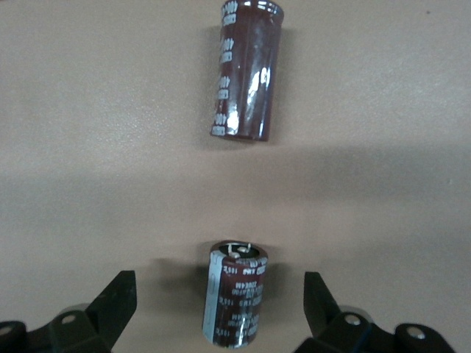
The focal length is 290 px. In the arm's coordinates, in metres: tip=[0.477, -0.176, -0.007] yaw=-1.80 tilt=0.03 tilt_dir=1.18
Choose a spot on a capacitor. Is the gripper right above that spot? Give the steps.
Capacitor: at (235, 298)
Spot straight below the gripper: (219, 287)
Offset right in the picture: about 0.011 m
Offset up in the picture: about 0.007 m, ignoring height (the point only appears below the landing spot because of the viewpoint)
Picture right, in the arm's axes = (cos(yaw), sin(yaw)) = (cos(-1.80), sin(-1.80)) = (-0.227, -0.974)
Picture up, in the arm's axes = (-sin(yaw), cos(yaw)) = (0.974, -0.227)
Move = offset right * picture right + offset up * picture up = 0.011 * (-0.227, -0.974) + 0.007 * (0.974, -0.227) = (0.004, -0.012) m
Target = tip + move = (0.477, -0.176) + (0.004, -0.012) = (0.481, -0.188) m
Distance to move = sqrt(0.004^2 + (-0.012)^2) = 0.013 m
Lined up (within 0.02 m)? 0.013 < 0.02, so yes
